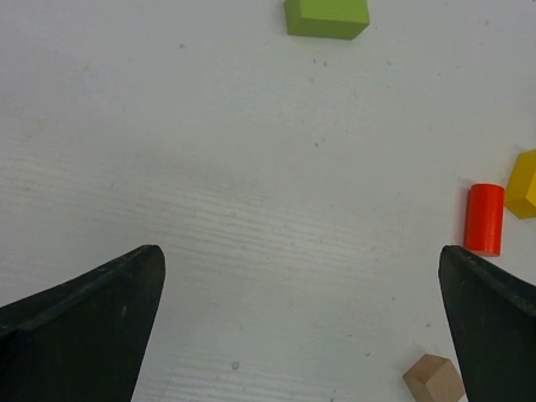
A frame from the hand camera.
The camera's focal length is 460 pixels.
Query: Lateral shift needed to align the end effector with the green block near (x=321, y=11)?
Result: Right 0.3 in
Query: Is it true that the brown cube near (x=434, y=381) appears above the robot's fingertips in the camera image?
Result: No
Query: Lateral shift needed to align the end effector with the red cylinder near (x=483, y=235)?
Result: Right 4.8 in
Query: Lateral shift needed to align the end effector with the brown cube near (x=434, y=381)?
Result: Right 3.0 in
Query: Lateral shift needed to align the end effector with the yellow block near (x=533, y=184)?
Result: Right 6.5 in
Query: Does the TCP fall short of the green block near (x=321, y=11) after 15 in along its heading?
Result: No
